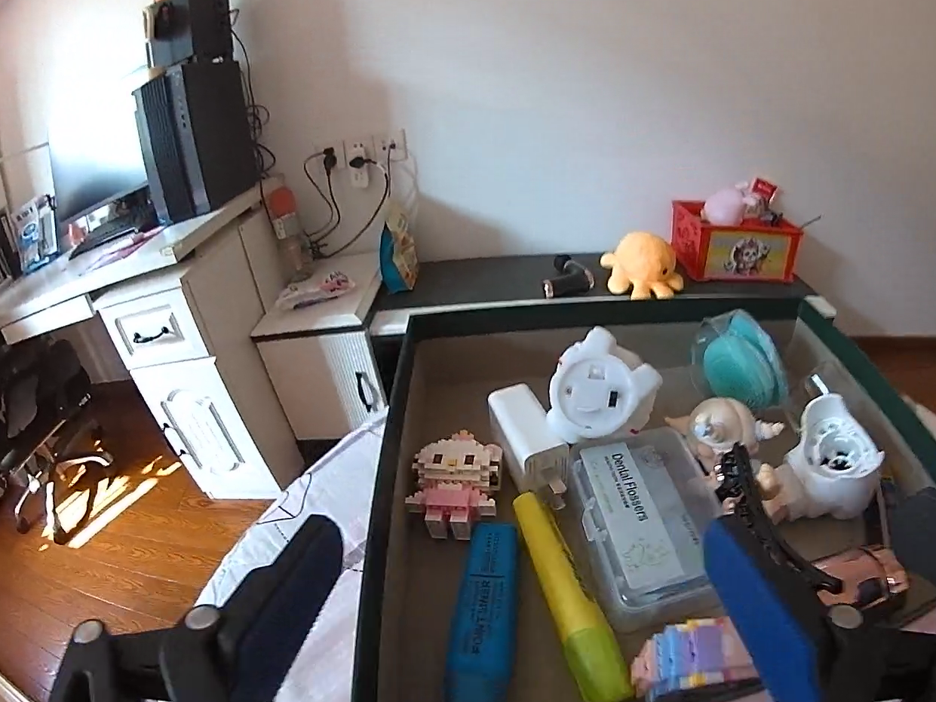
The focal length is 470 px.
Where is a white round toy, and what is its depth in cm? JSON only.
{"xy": [599, 385], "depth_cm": 20.9}
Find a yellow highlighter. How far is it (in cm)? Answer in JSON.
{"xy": [570, 599], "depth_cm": 16.9}
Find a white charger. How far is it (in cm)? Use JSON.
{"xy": [530, 430], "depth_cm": 21.6}
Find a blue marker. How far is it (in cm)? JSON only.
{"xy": [483, 615], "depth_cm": 17.0}
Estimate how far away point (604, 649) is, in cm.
14.8
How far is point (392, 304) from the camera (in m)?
1.078
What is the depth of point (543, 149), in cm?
111.0
